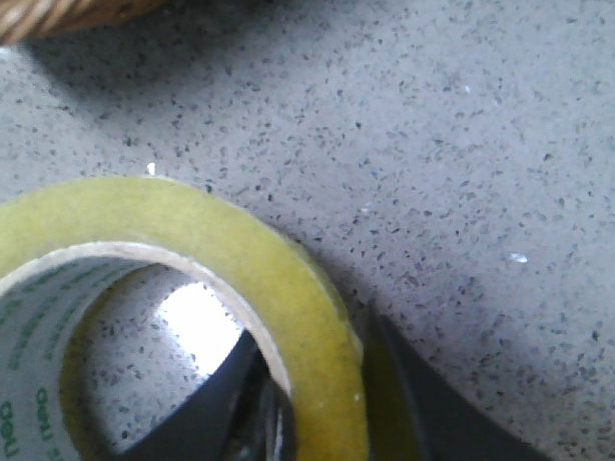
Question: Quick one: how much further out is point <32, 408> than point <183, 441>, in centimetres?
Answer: 6.2

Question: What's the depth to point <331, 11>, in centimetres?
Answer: 18.4

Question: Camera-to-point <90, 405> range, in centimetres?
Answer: 16.1

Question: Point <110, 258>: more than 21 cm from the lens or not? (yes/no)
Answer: no

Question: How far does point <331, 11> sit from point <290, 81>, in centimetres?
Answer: 3.2

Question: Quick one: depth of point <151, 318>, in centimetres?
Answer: 16.5

